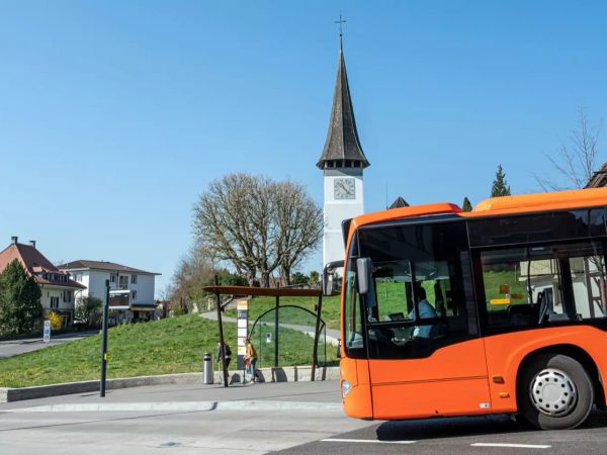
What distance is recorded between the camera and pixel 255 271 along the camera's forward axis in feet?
214

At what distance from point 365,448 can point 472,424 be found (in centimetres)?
243

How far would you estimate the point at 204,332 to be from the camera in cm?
3727

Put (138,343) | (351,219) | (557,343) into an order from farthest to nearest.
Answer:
(138,343)
(351,219)
(557,343)

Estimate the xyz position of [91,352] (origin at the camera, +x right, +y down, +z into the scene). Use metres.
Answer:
(-11.06, 6.56, 34.85)

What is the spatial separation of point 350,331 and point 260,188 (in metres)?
58.0

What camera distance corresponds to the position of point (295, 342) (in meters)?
26.8

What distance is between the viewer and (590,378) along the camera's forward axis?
831 cm

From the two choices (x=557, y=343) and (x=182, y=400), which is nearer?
(x=557, y=343)

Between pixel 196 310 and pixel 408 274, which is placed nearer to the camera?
pixel 408 274

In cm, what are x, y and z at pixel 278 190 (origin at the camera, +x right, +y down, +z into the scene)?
(-251, -380, 6683)

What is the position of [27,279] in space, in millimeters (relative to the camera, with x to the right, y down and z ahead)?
(-30308, 5759, 73972)

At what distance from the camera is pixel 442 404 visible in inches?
334

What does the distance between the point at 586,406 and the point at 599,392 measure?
33 centimetres

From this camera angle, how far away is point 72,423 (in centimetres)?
1407

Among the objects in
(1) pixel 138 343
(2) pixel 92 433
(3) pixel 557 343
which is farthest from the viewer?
(1) pixel 138 343

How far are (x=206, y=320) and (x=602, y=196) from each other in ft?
122

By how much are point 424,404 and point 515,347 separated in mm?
1446

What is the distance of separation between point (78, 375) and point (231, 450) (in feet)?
63.5

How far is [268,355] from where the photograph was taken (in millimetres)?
23787

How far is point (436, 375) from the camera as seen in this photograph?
8527mm

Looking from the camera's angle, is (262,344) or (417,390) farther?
(262,344)

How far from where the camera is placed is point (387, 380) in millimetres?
8660
